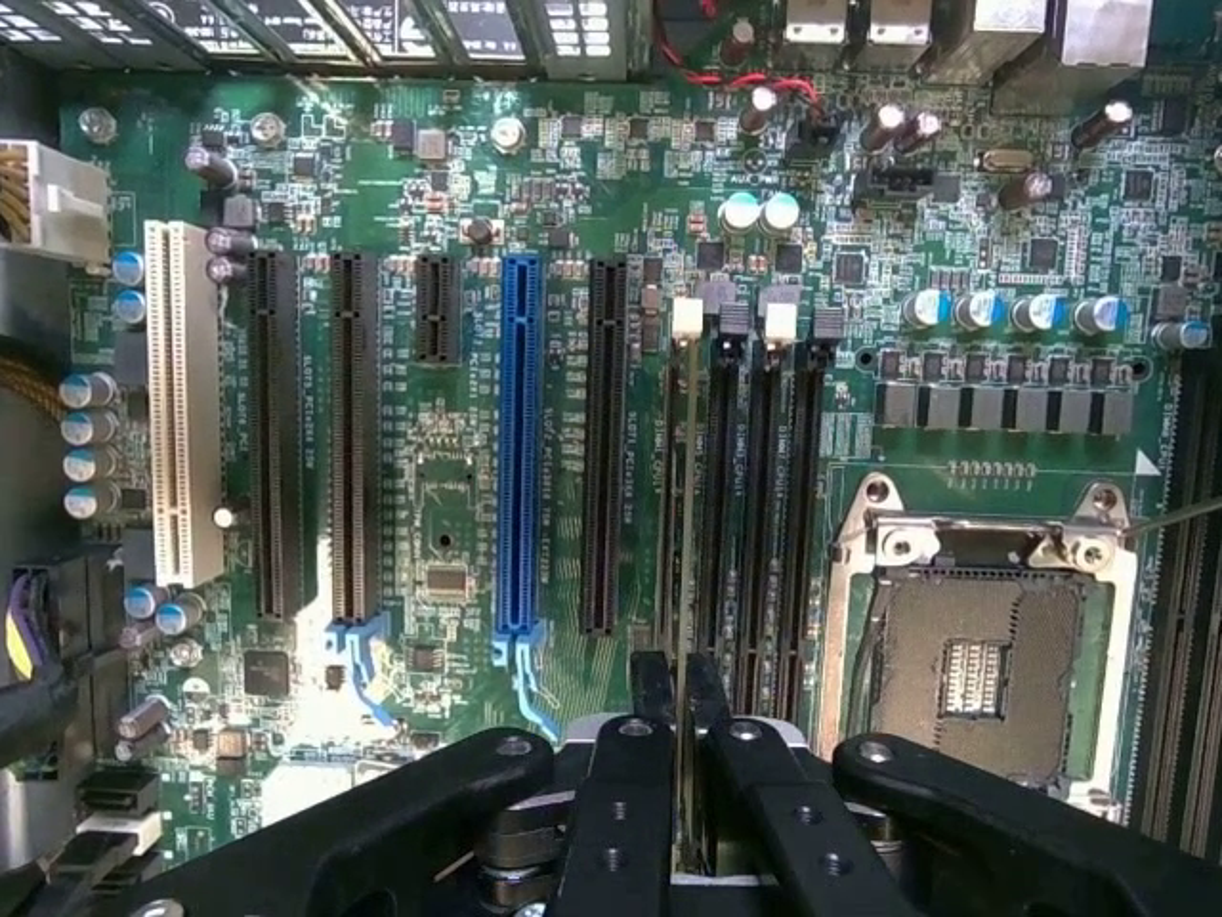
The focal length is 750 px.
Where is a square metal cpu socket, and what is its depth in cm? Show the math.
Position in the image: (984, 648)
Edges: (827, 608), (1123, 641)
Apparent size = √((1123 − 827)² + (641 − 608)²) = 298 px
True size ≈ 7.5 cm
Depth = focal length × true size ÷ apparent size = 750 × 7.5 ÷ 298 = 18.9 cm
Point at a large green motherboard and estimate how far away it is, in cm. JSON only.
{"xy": [631, 190], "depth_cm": 17.8}
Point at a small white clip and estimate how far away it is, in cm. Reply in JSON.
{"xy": [688, 318], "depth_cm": 16.4}
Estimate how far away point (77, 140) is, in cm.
17.9
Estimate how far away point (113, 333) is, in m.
0.18
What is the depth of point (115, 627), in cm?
18.7
